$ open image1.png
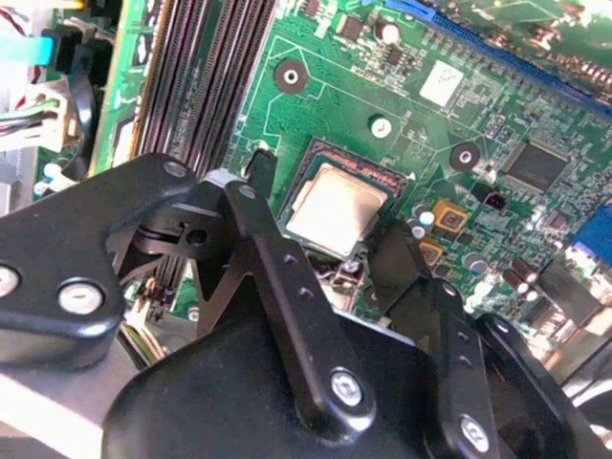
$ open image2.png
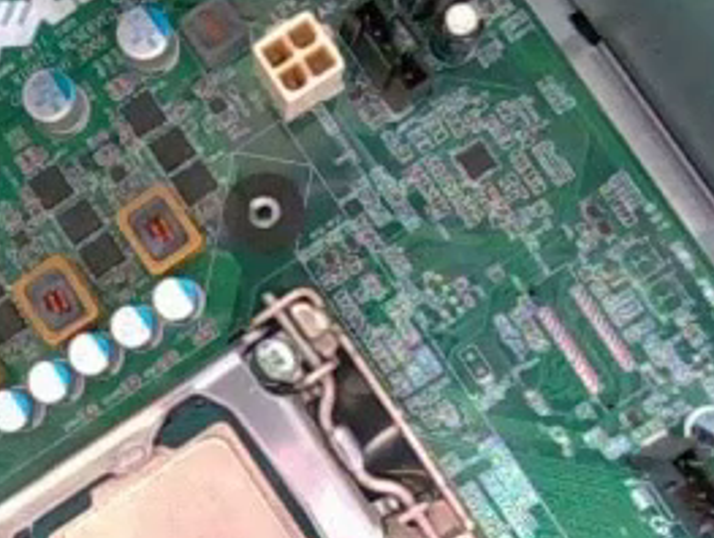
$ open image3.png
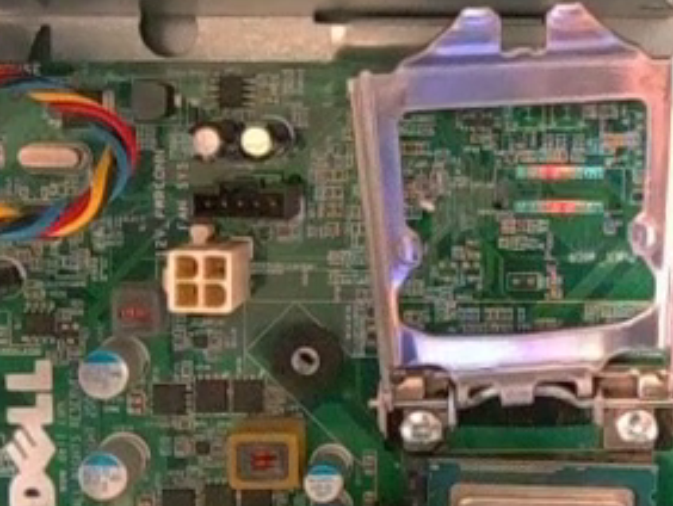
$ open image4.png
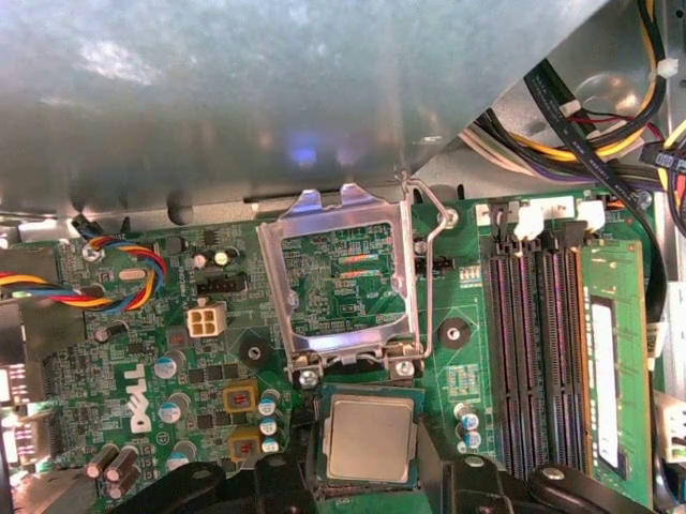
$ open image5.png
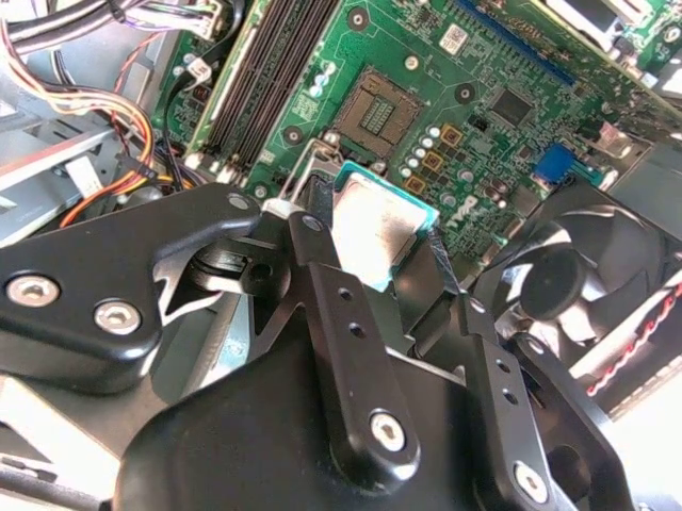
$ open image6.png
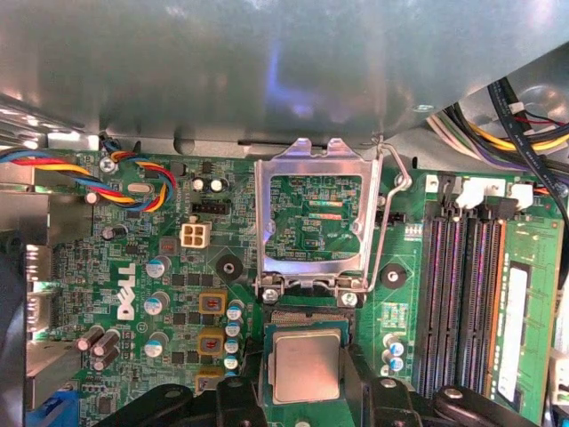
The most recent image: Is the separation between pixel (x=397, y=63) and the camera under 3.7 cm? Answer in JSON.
{"value": false}

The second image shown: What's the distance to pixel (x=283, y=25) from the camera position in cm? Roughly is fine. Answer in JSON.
{"value_cm": 16}

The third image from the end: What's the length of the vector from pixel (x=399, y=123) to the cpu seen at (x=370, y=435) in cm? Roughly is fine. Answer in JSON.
{"value_cm": 12}

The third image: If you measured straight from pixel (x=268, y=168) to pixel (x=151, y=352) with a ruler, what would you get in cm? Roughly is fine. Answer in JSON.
{"value_cm": 4}

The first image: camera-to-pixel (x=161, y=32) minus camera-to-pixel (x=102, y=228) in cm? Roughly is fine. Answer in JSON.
{"value_cm": 5}

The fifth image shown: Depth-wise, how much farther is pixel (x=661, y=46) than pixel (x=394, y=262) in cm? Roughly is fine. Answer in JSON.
{"value_cm": 8}

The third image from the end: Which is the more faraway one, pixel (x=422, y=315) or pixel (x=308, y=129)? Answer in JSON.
{"value": "pixel (x=422, y=315)"}

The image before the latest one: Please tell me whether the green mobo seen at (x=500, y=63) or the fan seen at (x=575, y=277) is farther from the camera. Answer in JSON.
{"value": "green mobo"}

